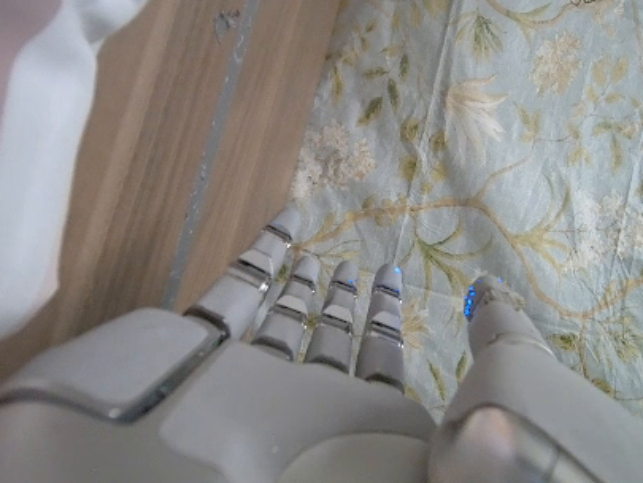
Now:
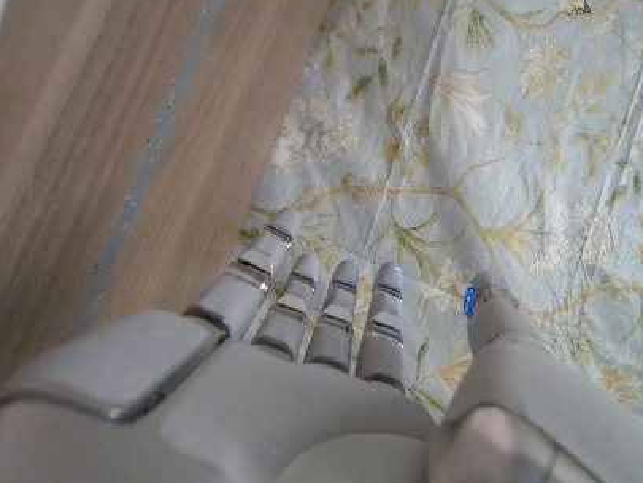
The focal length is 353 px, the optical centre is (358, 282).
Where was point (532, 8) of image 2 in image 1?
[538, 5]
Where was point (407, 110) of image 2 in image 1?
[420, 126]
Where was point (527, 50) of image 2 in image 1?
[537, 47]
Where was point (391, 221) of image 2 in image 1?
[415, 239]
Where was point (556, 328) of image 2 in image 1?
[598, 326]
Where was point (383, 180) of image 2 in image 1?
[403, 199]
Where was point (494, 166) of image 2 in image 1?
[515, 169]
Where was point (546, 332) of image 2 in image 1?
[588, 333]
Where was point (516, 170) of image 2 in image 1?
[539, 171]
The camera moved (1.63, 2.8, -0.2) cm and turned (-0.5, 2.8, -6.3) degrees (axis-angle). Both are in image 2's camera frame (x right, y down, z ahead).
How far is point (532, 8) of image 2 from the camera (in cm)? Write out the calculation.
Match in image 1: (538, 5)
Lens distortion: small, but non-square pixels can throw off triangulation
Depth ≈ 51.8 cm
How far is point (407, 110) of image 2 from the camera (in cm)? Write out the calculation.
Match in image 1: (420, 126)
Lens distortion: small, but non-square pixels can throw off triangulation
Depth ≈ 50.8 cm
